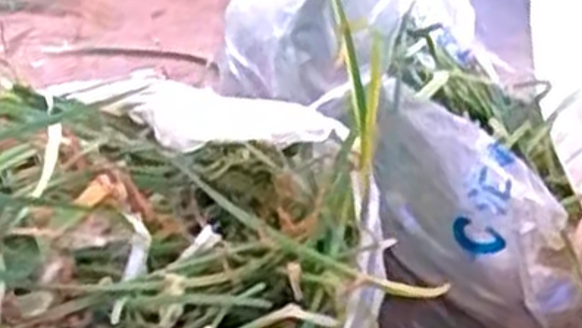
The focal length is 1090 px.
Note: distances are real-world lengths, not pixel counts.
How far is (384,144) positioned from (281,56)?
0.437ft

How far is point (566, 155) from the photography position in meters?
1.16

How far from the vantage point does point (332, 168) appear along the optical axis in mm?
767

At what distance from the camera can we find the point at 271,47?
1.09m

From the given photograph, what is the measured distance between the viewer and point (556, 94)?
1233 millimetres

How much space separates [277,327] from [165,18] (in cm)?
134.1

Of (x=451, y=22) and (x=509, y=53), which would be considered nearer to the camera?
(x=451, y=22)

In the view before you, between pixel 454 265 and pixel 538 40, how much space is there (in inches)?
14.88

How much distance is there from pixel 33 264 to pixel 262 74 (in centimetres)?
49.6

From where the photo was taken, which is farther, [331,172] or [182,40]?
[182,40]

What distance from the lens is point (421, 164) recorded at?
3.381ft

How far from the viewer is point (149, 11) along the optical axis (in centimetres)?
201.1

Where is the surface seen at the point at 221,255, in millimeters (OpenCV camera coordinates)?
(-48, 63, 756)

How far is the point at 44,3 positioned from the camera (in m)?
1.99

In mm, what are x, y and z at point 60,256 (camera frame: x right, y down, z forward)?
(-143, 57, 675)

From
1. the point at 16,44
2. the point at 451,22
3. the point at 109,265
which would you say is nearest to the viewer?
the point at 109,265

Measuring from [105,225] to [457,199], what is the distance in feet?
1.28

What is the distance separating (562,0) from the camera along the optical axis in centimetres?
132.1

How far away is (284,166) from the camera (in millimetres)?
857

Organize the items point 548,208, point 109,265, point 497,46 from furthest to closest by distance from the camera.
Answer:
point 497,46
point 548,208
point 109,265

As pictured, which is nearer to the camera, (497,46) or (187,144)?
(187,144)

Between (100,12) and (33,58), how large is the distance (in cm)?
15.6

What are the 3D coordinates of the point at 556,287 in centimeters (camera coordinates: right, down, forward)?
(24.3, 11.2, 102.8)
